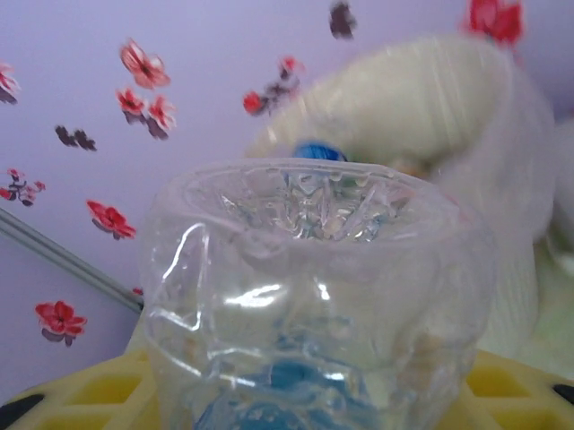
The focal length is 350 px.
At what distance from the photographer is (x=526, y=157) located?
20.4 centimetres

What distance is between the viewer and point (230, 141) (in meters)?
0.56

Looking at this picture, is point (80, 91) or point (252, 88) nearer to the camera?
point (252, 88)

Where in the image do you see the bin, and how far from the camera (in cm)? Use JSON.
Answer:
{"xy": [430, 107], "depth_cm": 38.6}

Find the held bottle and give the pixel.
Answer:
(314, 287)

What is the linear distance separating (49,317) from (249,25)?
2.453 feet

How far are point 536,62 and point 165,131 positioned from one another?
52.4 cm

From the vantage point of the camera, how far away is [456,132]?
0.39 meters

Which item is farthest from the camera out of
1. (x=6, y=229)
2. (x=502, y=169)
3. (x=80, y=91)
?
(x=6, y=229)

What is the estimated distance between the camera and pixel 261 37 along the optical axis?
443 millimetres

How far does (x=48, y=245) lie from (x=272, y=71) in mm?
676

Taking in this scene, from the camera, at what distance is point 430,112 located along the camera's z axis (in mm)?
391

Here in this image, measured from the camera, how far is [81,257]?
835mm

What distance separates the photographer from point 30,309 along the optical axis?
2.429 ft

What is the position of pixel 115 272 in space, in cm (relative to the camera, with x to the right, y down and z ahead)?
(-43.4, 14.3, 86.5)

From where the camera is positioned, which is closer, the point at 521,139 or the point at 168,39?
the point at 521,139

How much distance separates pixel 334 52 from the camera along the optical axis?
44.6cm

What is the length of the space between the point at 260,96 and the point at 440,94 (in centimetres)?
24.6

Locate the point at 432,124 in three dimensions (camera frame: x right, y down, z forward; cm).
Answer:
(16.5, -10.5, 40.1)
